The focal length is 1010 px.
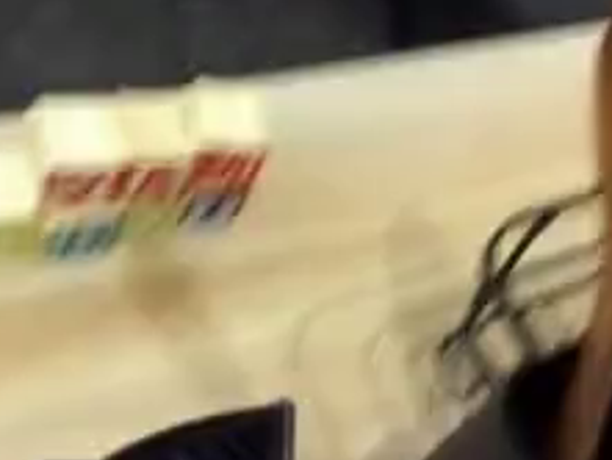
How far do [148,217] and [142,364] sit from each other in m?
0.062

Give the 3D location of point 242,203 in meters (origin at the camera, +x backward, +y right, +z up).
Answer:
(-0.444, -0.028, 0.011)

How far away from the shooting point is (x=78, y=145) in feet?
1.238

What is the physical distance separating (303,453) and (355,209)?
0.130 metres

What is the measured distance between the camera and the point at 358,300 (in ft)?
1.495

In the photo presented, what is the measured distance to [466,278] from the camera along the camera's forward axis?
1.591 ft

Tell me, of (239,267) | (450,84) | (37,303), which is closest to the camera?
(37,303)

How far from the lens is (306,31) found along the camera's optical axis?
1.767 metres

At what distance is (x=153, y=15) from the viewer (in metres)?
1.675

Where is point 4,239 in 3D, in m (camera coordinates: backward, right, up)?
(-0.396, -0.118, -0.004)

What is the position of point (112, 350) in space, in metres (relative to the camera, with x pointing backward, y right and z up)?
(-0.402, -0.078, -0.049)

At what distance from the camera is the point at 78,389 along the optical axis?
1.274 ft

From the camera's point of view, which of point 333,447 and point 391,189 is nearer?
point 333,447

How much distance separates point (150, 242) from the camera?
0.436 metres

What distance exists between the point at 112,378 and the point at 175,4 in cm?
138.1

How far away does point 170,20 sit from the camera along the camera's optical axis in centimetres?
167.9

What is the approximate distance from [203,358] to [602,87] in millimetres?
195

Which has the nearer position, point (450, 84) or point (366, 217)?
point (366, 217)

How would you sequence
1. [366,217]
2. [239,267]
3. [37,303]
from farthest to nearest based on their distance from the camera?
1. [366,217]
2. [239,267]
3. [37,303]

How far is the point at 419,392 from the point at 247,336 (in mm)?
81

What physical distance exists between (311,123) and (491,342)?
0.138 meters

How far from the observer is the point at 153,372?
0.403 metres

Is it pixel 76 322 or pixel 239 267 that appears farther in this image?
pixel 239 267
